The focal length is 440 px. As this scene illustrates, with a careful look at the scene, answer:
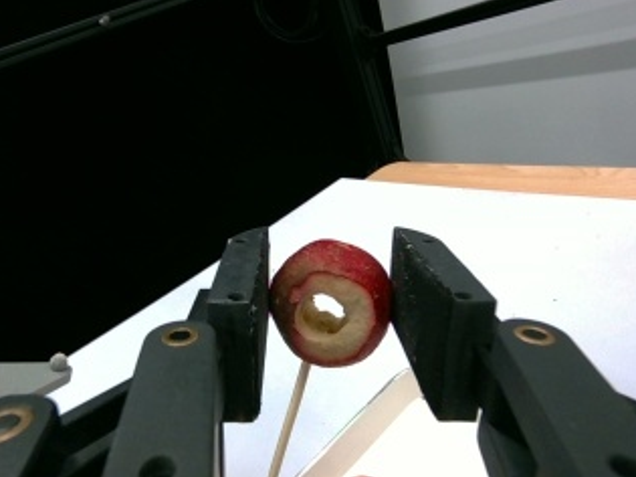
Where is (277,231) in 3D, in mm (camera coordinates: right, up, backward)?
(-52, 9, -551)

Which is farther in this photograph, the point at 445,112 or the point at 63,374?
the point at 445,112

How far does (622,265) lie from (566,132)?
1.37 meters

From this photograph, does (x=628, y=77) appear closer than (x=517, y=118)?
Yes

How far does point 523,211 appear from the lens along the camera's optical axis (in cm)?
40.7

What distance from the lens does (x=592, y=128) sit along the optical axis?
4.670 feet

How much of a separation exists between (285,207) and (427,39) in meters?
0.85

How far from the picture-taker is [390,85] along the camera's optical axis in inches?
72.14

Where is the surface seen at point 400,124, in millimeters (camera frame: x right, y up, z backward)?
(355, 495, -1921)

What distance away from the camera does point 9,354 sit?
1.00 meters

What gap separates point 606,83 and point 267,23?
102.4 cm

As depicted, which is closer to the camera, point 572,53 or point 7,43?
point 7,43

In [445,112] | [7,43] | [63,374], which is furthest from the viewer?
[445,112]

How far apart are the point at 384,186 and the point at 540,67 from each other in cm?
118.3

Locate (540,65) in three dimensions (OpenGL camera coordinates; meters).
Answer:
(0.710, 0.555, -1.440)

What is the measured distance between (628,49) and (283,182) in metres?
1.05

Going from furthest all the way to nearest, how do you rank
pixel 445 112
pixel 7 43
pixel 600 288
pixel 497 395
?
pixel 445 112, pixel 7 43, pixel 600 288, pixel 497 395

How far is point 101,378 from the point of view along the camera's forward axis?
0.39m

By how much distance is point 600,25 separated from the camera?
1.28m

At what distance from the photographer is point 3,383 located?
5.12 inches

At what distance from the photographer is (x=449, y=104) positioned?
5.636ft

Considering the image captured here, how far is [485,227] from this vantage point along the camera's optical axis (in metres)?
0.40

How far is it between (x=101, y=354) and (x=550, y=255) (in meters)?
0.41
